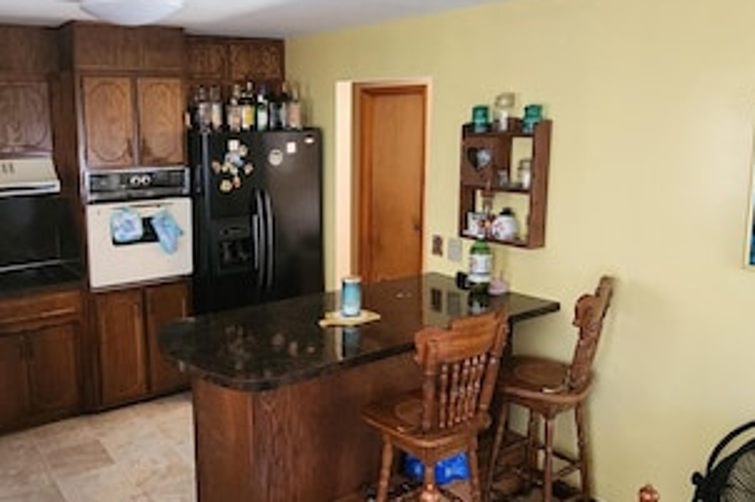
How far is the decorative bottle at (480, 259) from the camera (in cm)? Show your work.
Edges: (482, 235), (479, 289)
True span ≈ 26.0 cm
Apparent span = √((482 − 479)² + (289 − 235)²) = 54 px
Focal length ≈ 680 px
Depth = focal length × true span ÷ apparent span = 680 × 26.0 ÷ 54 = 327.4 cm
